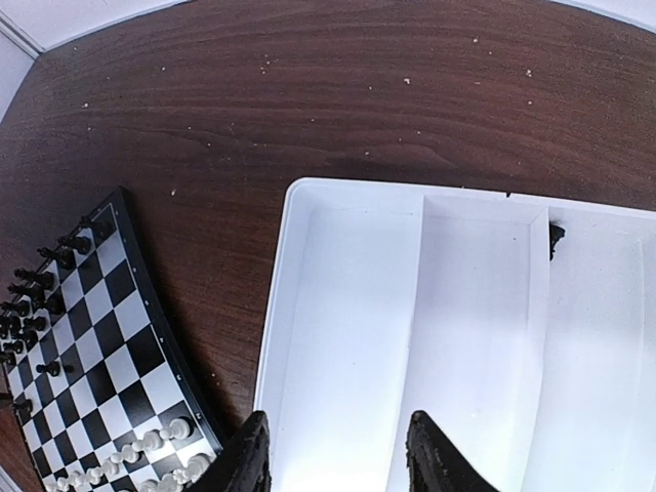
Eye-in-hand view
Query: Can you tell me whether pixel (321, 213) or pixel (268, 375) is closer to the camera?
Result: pixel (268, 375)
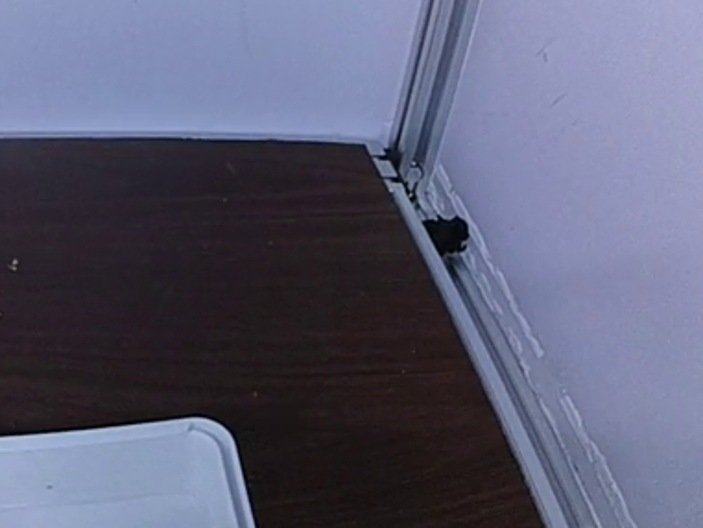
Query: Can you tell me whether pixel (275, 287) or pixel (189, 360) is closer to the camera?
Result: pixel (189, 360)
